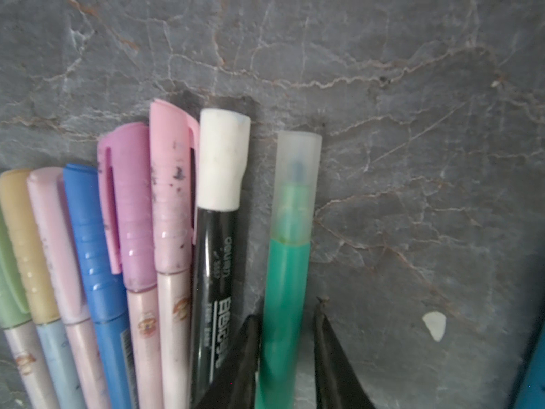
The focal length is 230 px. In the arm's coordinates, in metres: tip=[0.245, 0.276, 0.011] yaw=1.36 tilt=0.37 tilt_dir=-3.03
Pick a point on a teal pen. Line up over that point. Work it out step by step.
Teal pen: at (285, 276)
Spot straight below the gripper: (281, 328)
Gap right in the image ≈ 0.003 m
Gap up in the image ≈ 0.025 m
Image right, in the arm's axes = (cos(yaw), sin(yaw)) = (cos(1.36), sin(1.36)) = (0.209, 0.978)
Image up, in the arm's axes = (-sin(yaw), cos(yaw)) = (-0.978, 0.209)
Move = gap right × image right + gap up × image up = 0.003 × (0.209, 0.978) + 0.025 × (-0.978, 0.209) = (-0.024, 0.008) m
New position = tip + move = (0.245, 0.276) + (-0.024, 0.008) = (0.221, 0.284) m
Distance to move = √((-0.024)² + 0.008²) = 0.025 m
Lined up before the move (within 0.02 m)? 0.025 ≥ 0.02, so no
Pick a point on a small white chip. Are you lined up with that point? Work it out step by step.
Small white chip: at (434, 326)
Spot straight below the gripper: (281, 328)
Gap right in the image ≈ 0.061 m
Gap up in the image ≈ 0.002 m
Image right, in the arm's axes = (cos(yaw), sin(yaw)) = (cos(1.36), sin(1.36)) = (0.209, 0.978)
Image up, in the arm's axes = (-sin(yaw), cos(yaw)) = (-0.978, 0.209)
Move = gap right × image right + gap up × image up = 0.061 × (0.209, 0.978) + 0.002 × (-0.978, 0.209) = (0.011, 0.060) m
New position = tip + move = (0.245, 0.276) + (0.011, 0.060) = (0.256, 0.336) m
Distance to move = √(0.011² + 0.060²) = 0.061 m
Lined up (within 0.02 m)? 0.061 ≥ 0.02, so no
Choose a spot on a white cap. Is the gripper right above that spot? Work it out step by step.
White cap: at (223, 159)
Spot straight below the gripper: (281, 328)
Gap right in the image ≈ -0.019 m
Gap up in the image ≈ 0.063 m
Image right, in the arm's axes = (cos(yaw), sin(yaw)) = (cos(1.36), sin(1.36)) = (0.209, 0.978)
Image up, in the arm's axes = (-sin(yaw), cos(yaw)) = (-0.978, 0.209)
Move = gap right × image right + gap up × image up = -0.019 × (0.209, 0.978) + 0.063 × (-0.978, 0.209) = (-0.066, -0.005) m
New position = tip + move = (0.245, 0.276) + (-0.066, -0.005) = (0.179, 0.271) m
Distance to move = √((-0.066)² + (-0.005)²) = 0.066 m
Lined up (within 0.02 m)? 0.066 ≥ 0.02, so no
